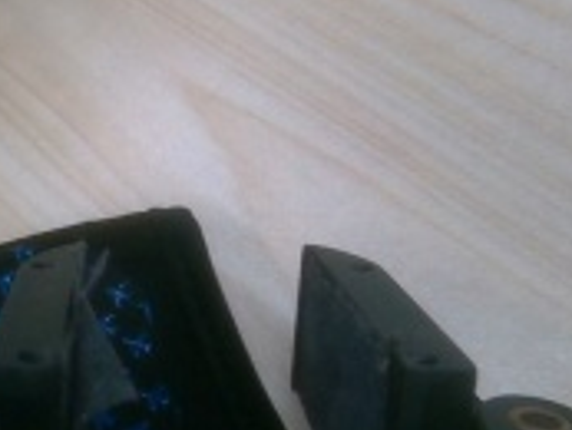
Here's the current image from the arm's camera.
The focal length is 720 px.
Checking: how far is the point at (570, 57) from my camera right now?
14.9 centimeters

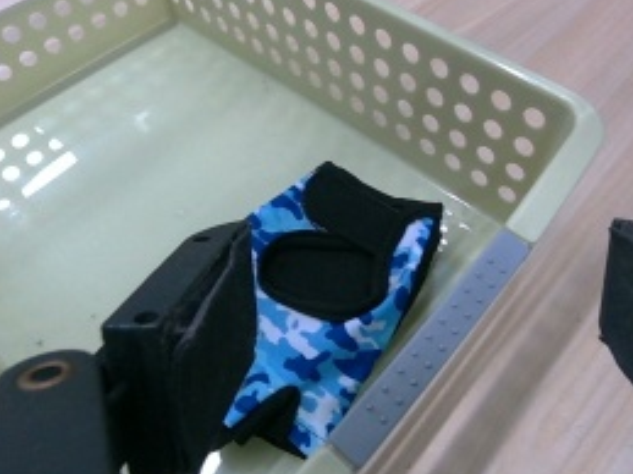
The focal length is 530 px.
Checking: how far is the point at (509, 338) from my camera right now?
21.9 centimeters

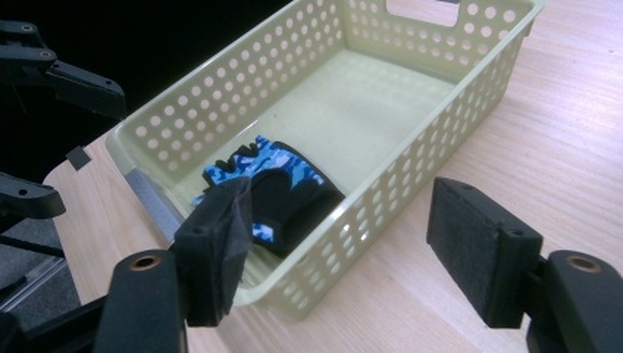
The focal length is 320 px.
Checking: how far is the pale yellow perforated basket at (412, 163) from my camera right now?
20.8 centimeters

